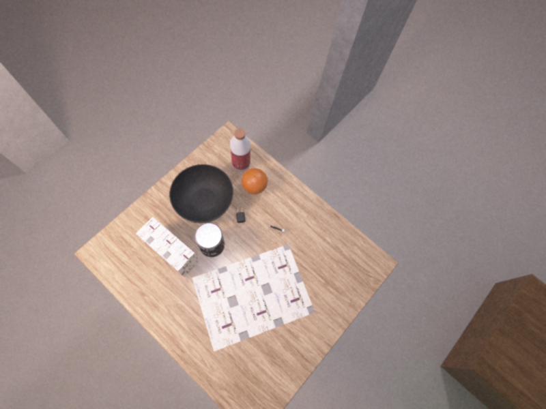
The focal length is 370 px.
Is the bottle located at (240,150) less than 200 cm away from where the picture was taken?

yes

how far is the can located at (209,239) from the bottle located at (240,150) in real life
Answer in cm.

27.0 cm

How far is point (329,358) from where the picture was taken, in cm?

187.1 cm

Estimate how far from the lens the can located at (209,239) is. Answer in cm.

100.1 cm

which one is more distant point (374,170) or point (203,165)

point (374,170)

So which is further, the box located at (168,247) or point (514,179)?

point (514,179)

